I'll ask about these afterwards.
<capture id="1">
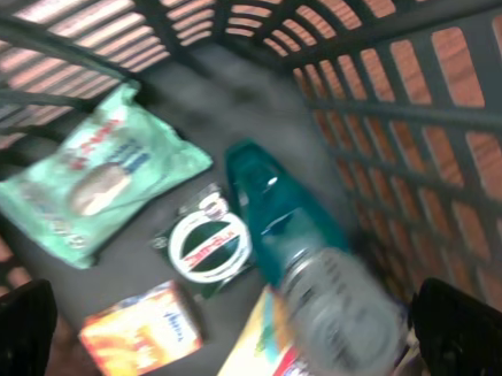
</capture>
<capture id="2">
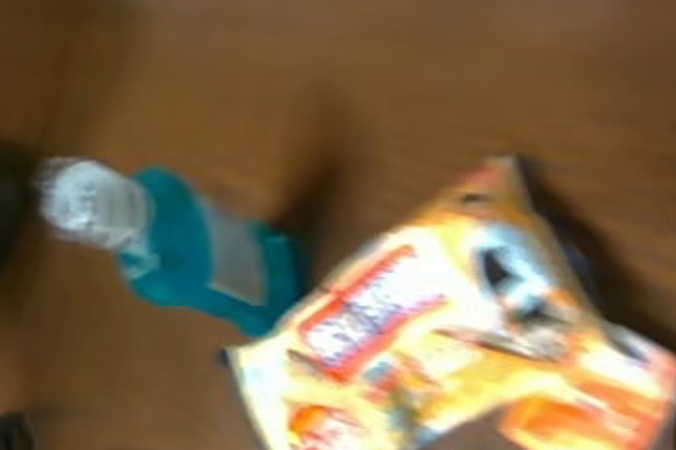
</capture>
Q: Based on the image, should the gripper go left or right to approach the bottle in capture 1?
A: right
